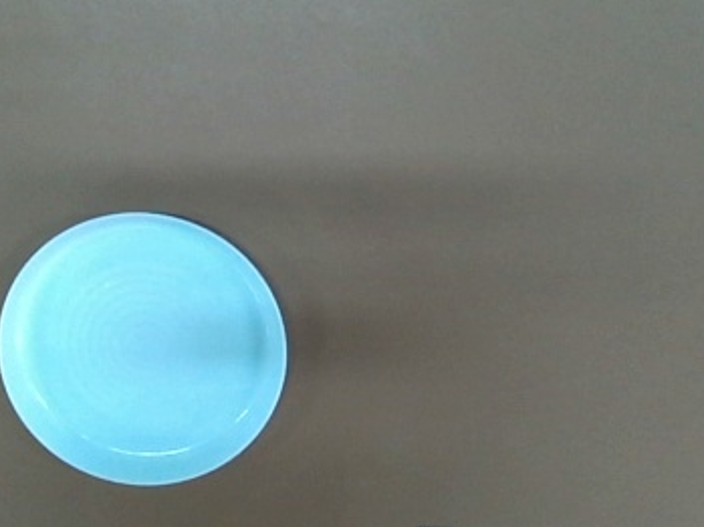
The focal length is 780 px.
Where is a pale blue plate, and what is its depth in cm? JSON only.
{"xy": [140, 330], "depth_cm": 51.3}
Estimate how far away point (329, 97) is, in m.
0.476
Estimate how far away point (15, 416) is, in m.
0.532
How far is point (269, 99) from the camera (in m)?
0.477
